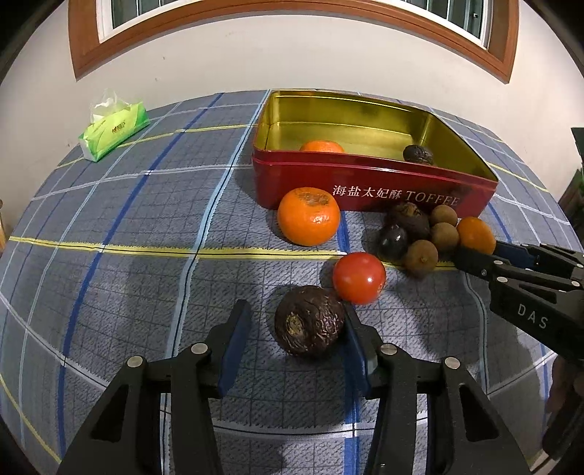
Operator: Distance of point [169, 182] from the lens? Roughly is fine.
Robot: 8 in
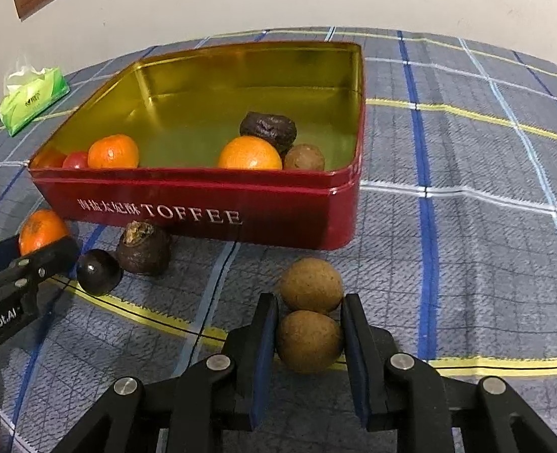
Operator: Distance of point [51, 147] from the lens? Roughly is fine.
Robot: 8 in
